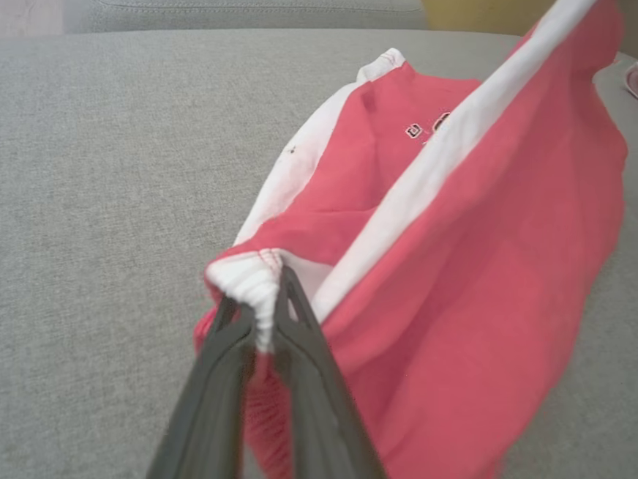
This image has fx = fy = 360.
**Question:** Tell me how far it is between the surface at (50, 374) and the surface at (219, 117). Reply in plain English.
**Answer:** Estimated: 18 centimetres.

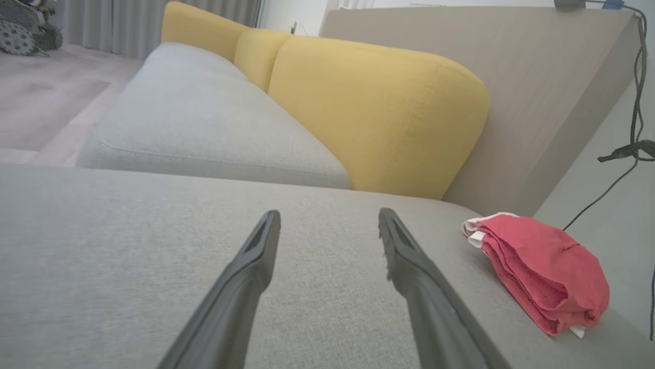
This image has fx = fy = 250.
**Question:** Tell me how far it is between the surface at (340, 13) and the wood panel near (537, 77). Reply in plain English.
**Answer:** Estimated: 120 centimetres.

